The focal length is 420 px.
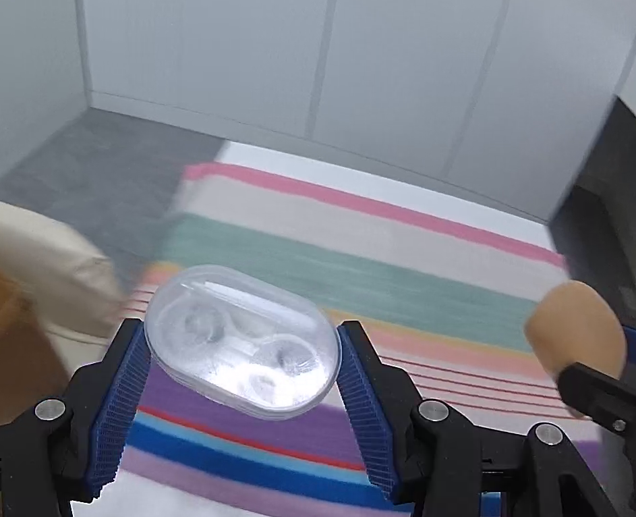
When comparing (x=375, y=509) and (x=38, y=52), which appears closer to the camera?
(x=375, y=509)

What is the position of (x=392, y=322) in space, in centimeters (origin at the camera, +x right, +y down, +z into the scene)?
(8.2, 6.9, 44.0)

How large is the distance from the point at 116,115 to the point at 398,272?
1.354 metres

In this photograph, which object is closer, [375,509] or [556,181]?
[375,509]

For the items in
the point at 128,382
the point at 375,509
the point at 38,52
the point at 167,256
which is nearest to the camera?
the point at 128,382

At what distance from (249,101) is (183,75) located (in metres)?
0.250

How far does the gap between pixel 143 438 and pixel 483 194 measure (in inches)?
50.83

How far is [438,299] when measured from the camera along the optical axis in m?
0.476

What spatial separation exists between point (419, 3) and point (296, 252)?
871mm

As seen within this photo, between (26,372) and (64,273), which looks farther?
(64,273)

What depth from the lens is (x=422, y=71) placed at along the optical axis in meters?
1.080

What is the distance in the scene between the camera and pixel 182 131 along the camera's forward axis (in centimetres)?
137.6

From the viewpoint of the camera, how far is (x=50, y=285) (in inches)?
13.60

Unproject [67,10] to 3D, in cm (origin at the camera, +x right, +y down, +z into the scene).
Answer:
(-82.5, -85.2, 103.6)

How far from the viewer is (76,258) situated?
34.2cm

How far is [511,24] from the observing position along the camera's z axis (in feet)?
3.007

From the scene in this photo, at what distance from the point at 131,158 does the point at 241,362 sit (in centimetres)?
130.9

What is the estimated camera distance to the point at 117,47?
119.5 cm

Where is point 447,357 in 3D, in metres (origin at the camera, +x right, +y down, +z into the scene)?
(0.142, 0.106, 0.424)

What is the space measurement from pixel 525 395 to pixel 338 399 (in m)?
0.221

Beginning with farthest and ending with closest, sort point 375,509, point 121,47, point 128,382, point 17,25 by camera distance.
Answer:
1. point 121,47
2. point 17,25
3. point 375,509
4. point 128,382

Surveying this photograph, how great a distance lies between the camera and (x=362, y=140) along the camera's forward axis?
1289 mm

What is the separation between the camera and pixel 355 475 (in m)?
0.323
